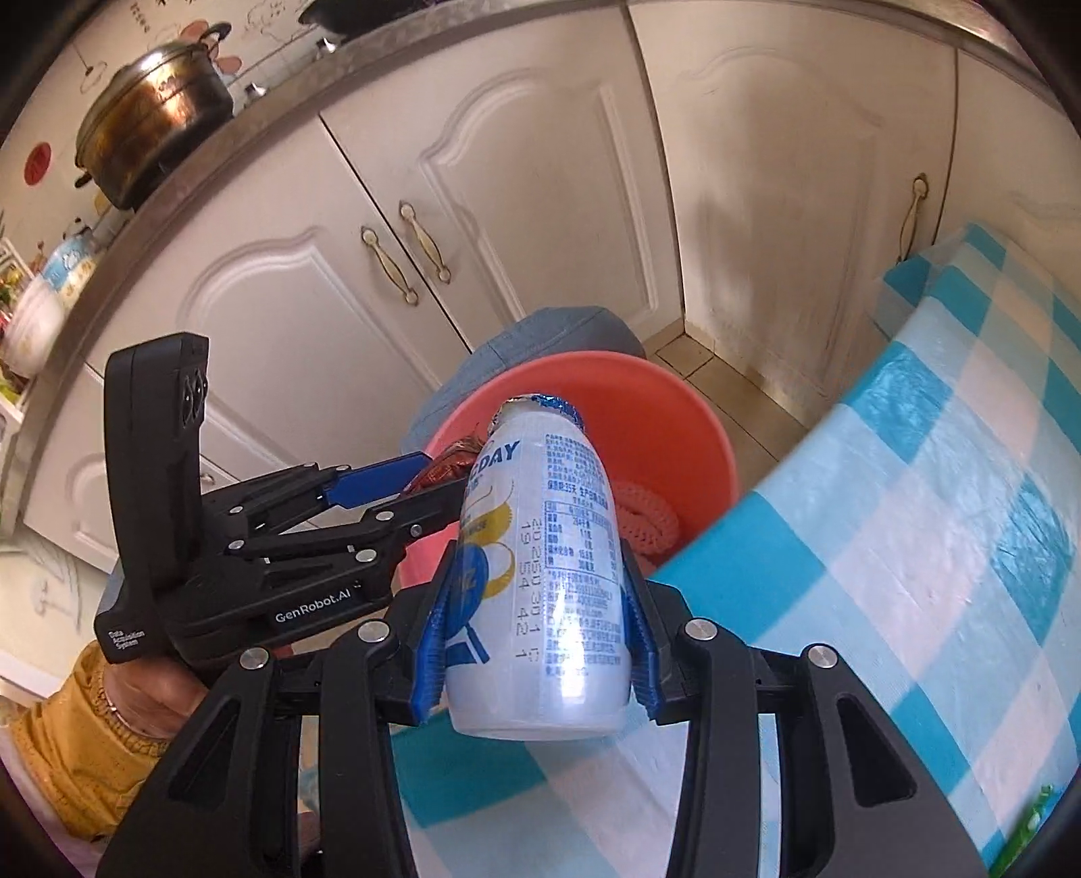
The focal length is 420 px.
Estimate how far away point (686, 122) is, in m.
0.416
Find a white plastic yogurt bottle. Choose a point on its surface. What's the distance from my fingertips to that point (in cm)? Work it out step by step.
Where the fingertips would meet: pixel (546, 562), depth ~ 12.9 cm
White plastic yogurt bottle: pixel (538, 662), depth ~ 7.0 cm
Forward = object depth - fingertip depth = 7.0 - 12.9 = -5.9 cm
Right of the fingertips ~ -0.2 cm
Down from the fingertips ~ 0.3 cm
Straight-line distance = sqrt(forward**2 + right**2 + down**2) = sqrt((-5.9)**2 + (-0.2)**2 + 0.3**2) = 5.9 cm
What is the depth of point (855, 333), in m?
0.424
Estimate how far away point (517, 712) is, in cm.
6.5
